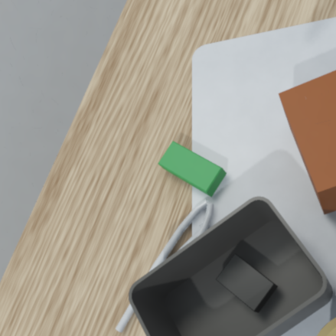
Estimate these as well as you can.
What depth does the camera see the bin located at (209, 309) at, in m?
It's roughly 0.379 metres from the lens.

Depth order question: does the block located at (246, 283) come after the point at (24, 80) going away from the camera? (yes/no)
No.

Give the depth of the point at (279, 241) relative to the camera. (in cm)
The camera is 37.6 centimetres from the point at (279, 241).

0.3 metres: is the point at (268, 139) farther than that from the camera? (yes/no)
Yes.

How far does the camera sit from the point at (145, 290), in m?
It's roughly 0.358 metres from the lens.

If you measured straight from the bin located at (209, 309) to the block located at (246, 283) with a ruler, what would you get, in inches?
Around 1.8 inches.

